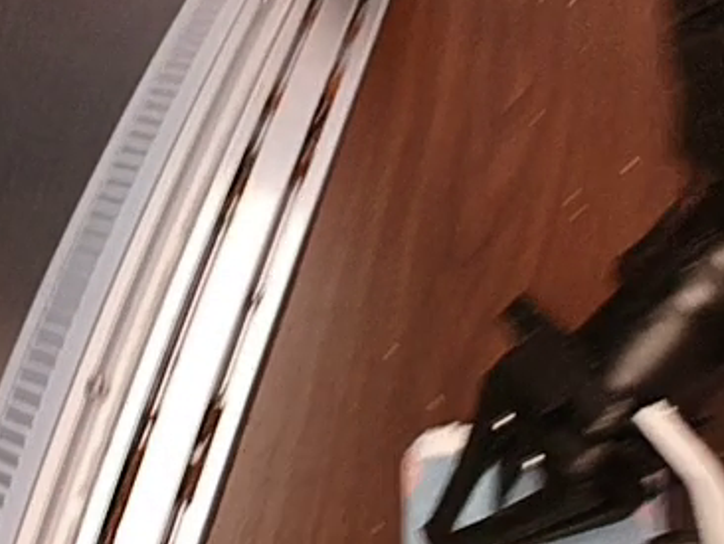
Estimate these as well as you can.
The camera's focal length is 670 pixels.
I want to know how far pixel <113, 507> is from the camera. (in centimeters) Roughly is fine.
29
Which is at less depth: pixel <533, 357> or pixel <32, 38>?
pixel <533, 357>
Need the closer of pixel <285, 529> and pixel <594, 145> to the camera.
pixel <285, 529>
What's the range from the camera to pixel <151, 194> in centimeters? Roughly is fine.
35
